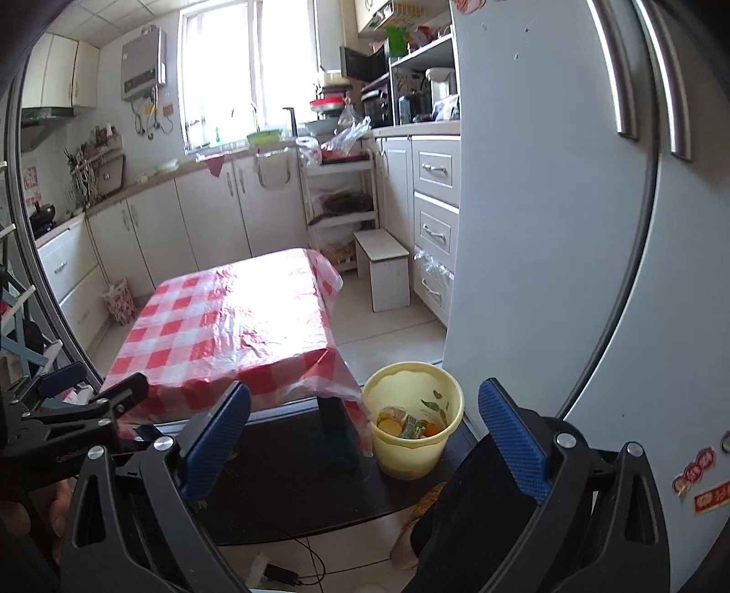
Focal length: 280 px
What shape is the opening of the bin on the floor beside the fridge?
Round
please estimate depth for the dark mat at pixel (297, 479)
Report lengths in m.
0.634 m
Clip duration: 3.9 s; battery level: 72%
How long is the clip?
The clip is 3.9 s long.
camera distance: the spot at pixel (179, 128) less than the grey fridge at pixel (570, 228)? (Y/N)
N
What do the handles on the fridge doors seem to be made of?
The fridge door handles seem to be made of metal.
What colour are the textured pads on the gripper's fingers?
Blue
